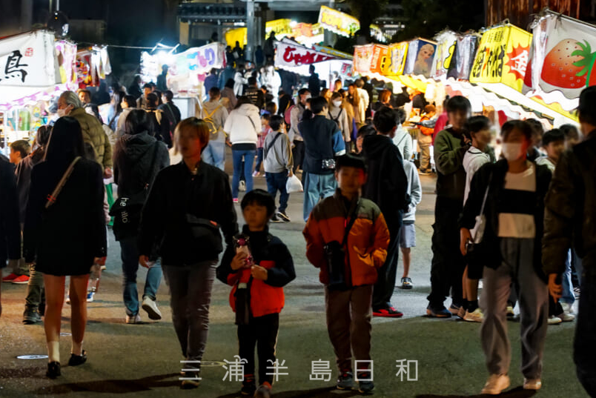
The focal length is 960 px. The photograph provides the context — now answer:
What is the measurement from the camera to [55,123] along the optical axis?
293 inches

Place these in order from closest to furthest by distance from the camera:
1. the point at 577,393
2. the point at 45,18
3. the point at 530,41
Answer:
1. the point at 577,393
2. the point at 530,41
3. the point at 45,18

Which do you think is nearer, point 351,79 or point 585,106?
point 585,106

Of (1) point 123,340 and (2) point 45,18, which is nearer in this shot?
(1) point 123,340

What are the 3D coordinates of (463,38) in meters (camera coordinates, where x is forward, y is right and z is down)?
(14.18, 2.47, -2.38)

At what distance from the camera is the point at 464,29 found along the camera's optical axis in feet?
102

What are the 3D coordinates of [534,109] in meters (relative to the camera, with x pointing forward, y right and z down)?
(13.52, 3.34, -1.27)

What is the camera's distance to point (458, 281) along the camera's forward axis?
31.8 ft

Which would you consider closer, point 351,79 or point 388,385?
point 388,385

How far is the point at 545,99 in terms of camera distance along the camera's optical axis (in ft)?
43.0

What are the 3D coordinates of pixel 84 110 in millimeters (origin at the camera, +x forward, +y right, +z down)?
(11039, -2472, -1020)

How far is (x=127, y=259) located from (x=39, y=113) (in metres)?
9.83

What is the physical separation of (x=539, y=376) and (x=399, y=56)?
11.8 meters

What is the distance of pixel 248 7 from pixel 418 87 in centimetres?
2080

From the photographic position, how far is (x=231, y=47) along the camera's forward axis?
42.7 m

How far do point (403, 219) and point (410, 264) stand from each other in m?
2.16

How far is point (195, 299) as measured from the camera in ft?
22.6

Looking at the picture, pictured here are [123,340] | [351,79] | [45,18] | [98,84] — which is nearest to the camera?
[123,340]

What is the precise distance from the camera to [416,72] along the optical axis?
55.7ft

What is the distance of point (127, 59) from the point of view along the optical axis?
45971mm

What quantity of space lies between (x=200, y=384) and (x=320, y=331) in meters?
2.16

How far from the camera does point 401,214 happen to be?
9.56m

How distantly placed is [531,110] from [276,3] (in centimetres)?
2916
